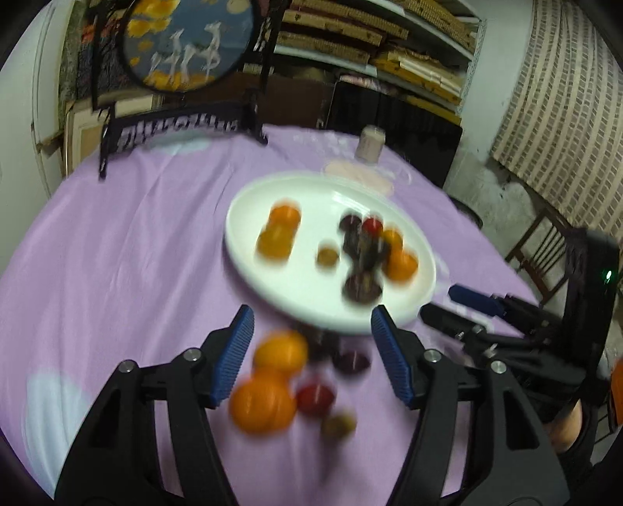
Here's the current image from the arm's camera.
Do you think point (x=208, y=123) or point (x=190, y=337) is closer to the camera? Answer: Point (x=190, y=337)
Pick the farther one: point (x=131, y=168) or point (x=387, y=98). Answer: Point (x=387, y=98)
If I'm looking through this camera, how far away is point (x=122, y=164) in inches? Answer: 13.7 in
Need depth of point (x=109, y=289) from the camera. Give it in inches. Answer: 6.7 in
